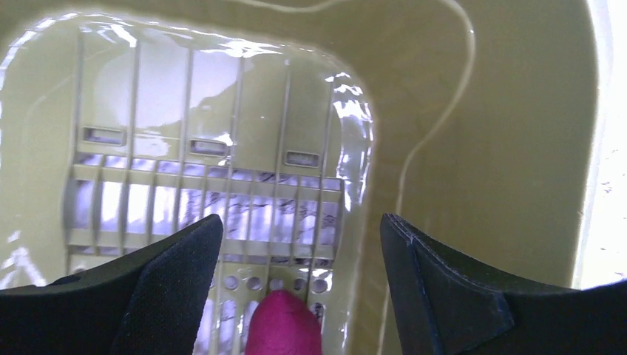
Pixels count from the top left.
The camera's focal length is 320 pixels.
**how far away is pixel (490,286) from pixel (239,72)
In inches, please. Reply in plain English.**
Between pixel (239,72) and pixel (490,286), the distance is 7.8 inches.

**how far away is pixel (123,104) from pixel (141,275)
In inches, please. Reply in plain English.**
Between pixel (141,275) and pixel (123,104), the distance is 6.3 inches.

**how far away is pixel (264,79) from pixel (80,121)
In inches, please. Reply in plain English.**
Between pixel (80,121) and pixel (264,79), the distance is 4.6 inches.

**I'm trying to tell which is farther from the camera, pixel (80,121) or pixel (490,286). Reply in plain English.**
Between pixel (80,121) and pixel (490,286), the one lying at greater depth is pixel (80,121).

**Would you say pixel (239,72) sits under 5.6 inches away from the camera? (Y/N)**
N

**Checking: how far is pixel (264,79) from my camera right now? In inches, please. Reply in plain English.**
In this image, the depth of pixel (264,79) is roughly 8.6 inches.

